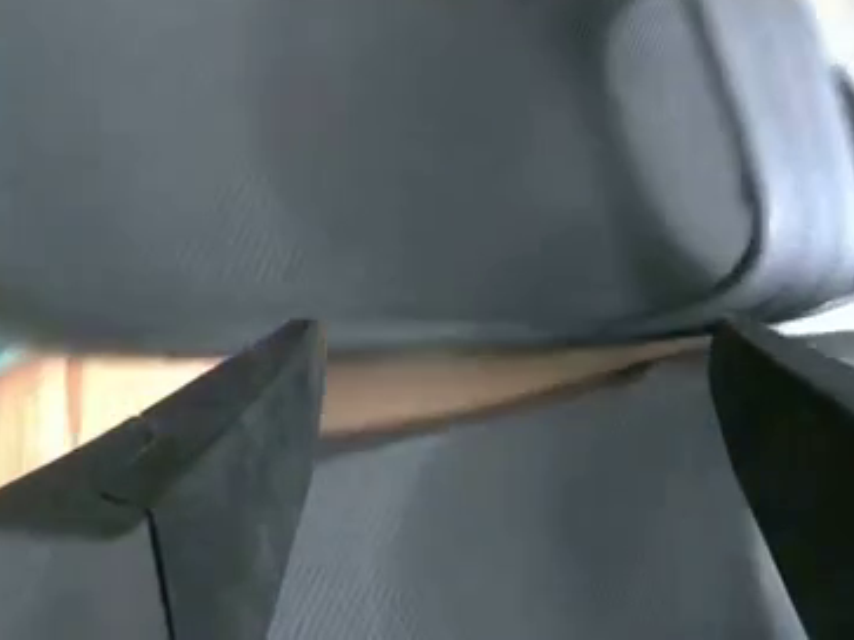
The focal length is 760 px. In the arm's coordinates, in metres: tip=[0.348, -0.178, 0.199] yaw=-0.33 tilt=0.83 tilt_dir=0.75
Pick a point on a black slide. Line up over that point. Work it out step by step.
Black slide: pixel (504, 147)
Going straight down, the gripper lands at: (408, 383)
Gap right in the image ≈ 0.020 m
Gap up in the image ≈ 0.051 m
Image right, in the arm's axes = (cos(yaw), sin(yaw)) = (cos(-0.33), sin(-0.33)) = (0.946, -0.324)
Image up, in the arm's axes = (-sin(yaw), cos(yaw)) = (0.324, 0.946)
Move = gap right × image right + gap up × image up = 0.020 × (0.946, -0.324) + 0.051 × (0.324, 0.946) = (0.035, 0.042) m
Goal = tip + move = (0.348, -0.178) + (0.035, 0.042) = (0.383, -0.136) m
Distance to move = √(0.035² + 0.042²) = 0.055 m
Lined up to begin with (within 0.02 m)? 0.055 ≥ 0.02, so no
